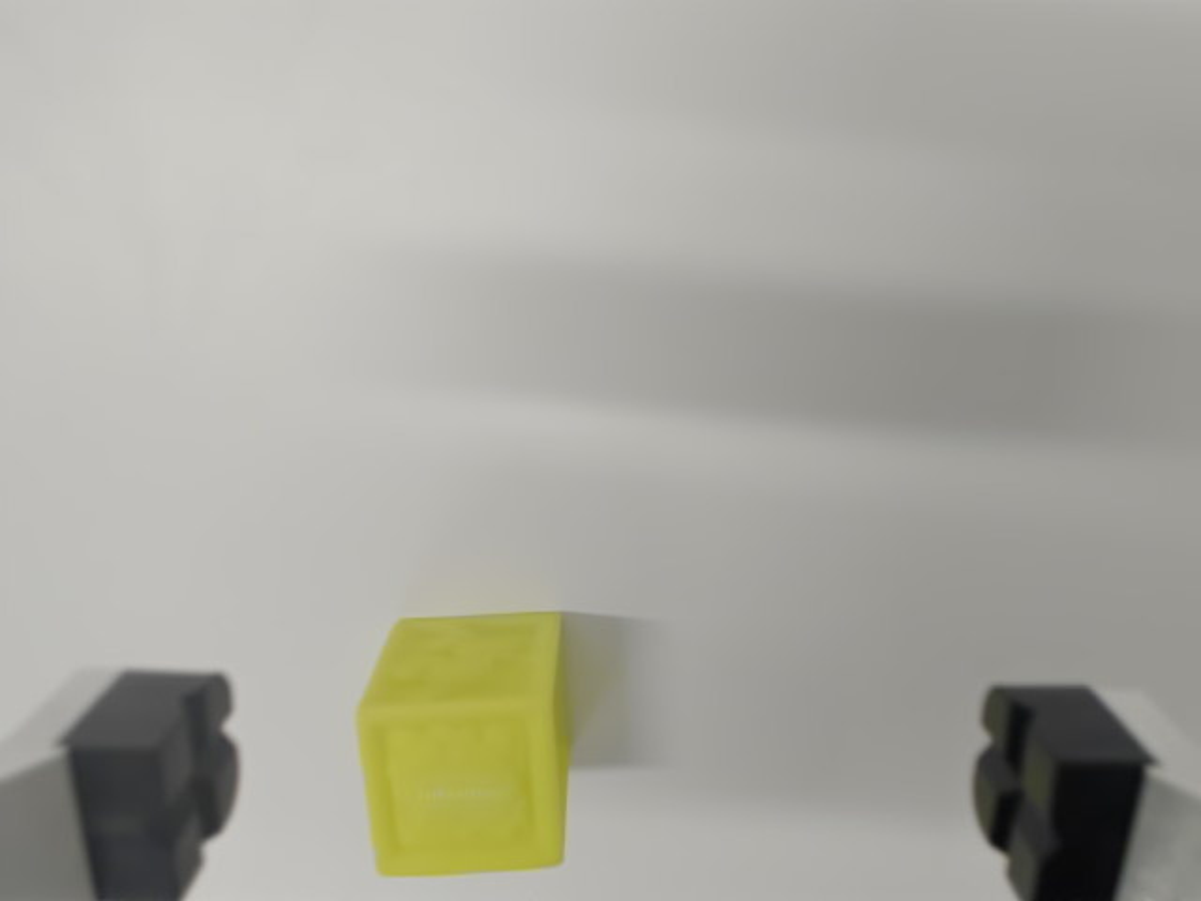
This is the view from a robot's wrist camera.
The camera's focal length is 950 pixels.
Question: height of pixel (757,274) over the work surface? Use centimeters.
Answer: It's 0.0 centimeters up.

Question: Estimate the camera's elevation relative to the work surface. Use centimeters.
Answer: The camera is at 28.5 centimeters.

